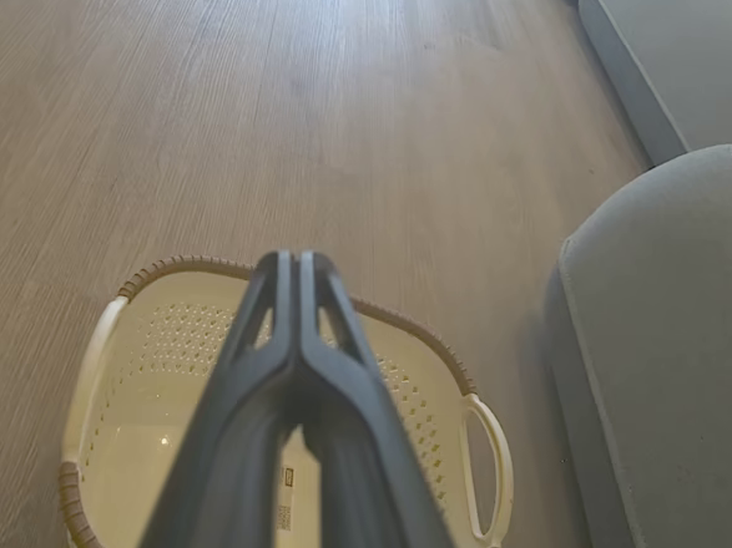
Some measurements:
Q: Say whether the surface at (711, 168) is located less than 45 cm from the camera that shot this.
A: no
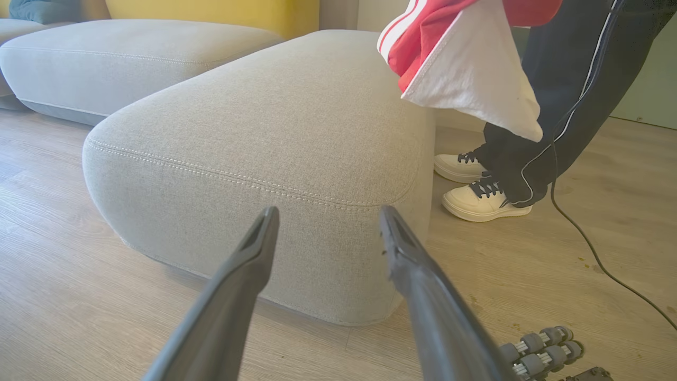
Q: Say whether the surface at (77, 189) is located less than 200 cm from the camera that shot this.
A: yes
